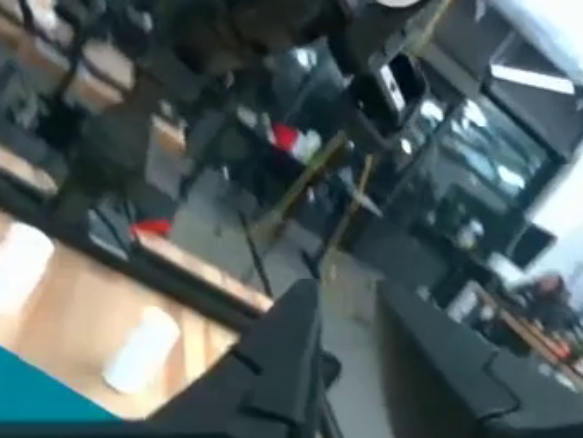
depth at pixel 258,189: 416cm.
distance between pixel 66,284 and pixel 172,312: 14cm.
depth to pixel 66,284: 60cm.
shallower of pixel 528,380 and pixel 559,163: Pixel 528,380.
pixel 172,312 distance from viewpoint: 70cm.
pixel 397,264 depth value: 481cm.
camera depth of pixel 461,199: 468cm.
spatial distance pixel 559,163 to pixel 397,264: 156cm.
